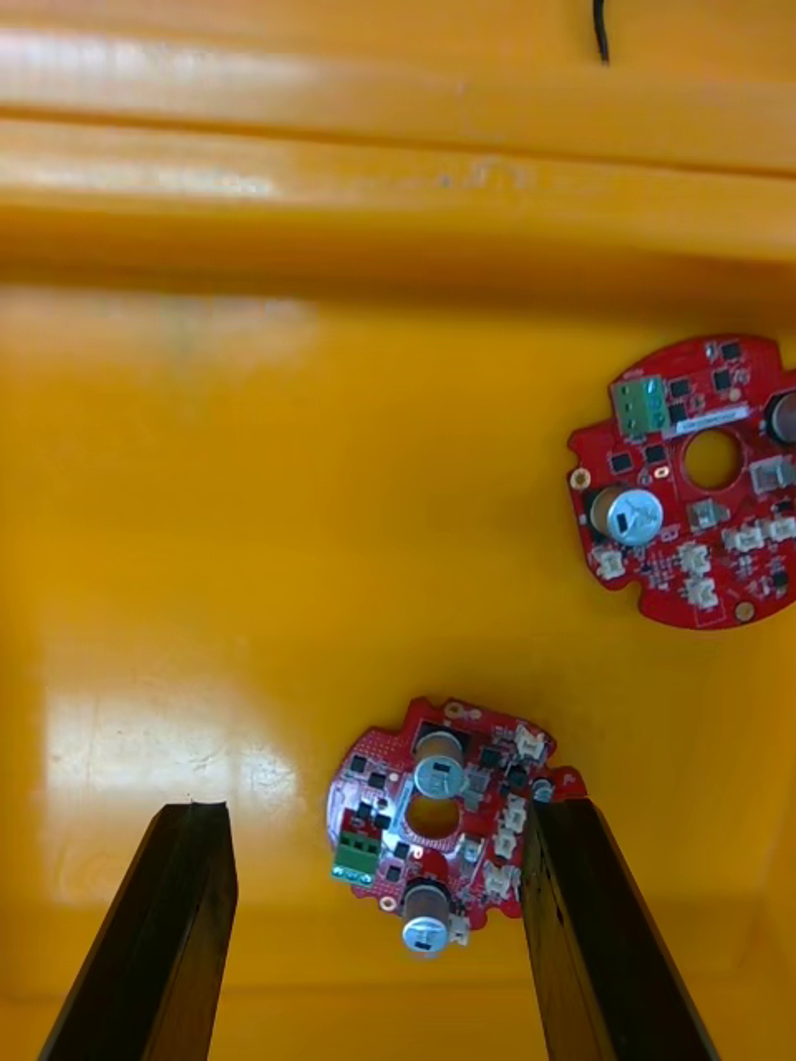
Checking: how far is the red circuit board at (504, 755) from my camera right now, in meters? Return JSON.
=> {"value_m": 0.219}
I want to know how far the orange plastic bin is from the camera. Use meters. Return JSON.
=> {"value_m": 0.185}
